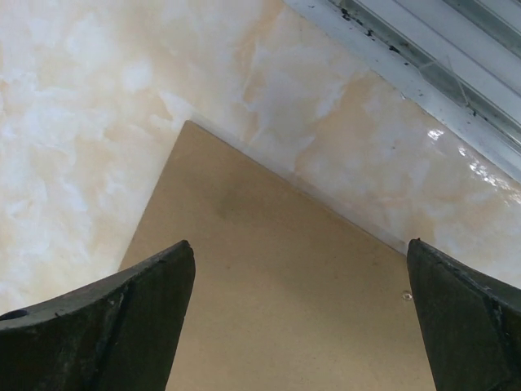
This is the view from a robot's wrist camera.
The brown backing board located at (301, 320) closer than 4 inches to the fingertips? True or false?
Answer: True.
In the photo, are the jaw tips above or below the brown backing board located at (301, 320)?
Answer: Above.
